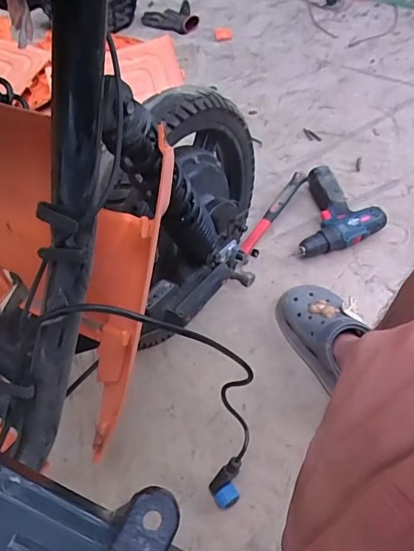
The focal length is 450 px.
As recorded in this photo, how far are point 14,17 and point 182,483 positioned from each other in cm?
58.1

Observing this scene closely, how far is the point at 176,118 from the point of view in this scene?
514 millimetres

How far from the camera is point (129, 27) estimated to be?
148.2cm

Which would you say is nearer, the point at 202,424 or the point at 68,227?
the point at 68,227

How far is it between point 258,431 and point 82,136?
1.723 feet

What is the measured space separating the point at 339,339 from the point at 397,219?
0.372 metres

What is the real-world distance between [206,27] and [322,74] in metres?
0.444

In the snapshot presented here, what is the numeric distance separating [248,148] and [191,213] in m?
0.286

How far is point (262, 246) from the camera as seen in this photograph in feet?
2.909

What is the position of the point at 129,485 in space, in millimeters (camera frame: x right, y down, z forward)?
(-107, 292, 622)

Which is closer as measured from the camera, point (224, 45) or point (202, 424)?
point (202, 424)

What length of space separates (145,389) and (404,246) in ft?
1.836

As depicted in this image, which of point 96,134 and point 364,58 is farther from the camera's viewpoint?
point 364,58

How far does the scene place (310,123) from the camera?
3.693ft

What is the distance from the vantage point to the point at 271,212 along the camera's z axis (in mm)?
892

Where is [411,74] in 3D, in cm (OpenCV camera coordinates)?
(57.5, -56.7, 127.1)

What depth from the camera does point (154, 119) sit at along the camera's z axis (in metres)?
0.507

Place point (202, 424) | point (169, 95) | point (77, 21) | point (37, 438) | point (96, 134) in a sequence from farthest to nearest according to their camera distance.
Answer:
point (202, 424) → point (169, 95) → point (37, 438) → point (96, 134) → point (77, 21)

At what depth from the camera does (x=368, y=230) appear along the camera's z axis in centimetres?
85.4

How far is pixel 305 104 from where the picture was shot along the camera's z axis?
1.202m

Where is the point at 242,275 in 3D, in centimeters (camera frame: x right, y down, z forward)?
(6.6, 0.0, 82.8)

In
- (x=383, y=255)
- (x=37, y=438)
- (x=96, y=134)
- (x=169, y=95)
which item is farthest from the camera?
(x=383, y=255)

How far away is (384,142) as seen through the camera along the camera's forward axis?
107.0 centimetres
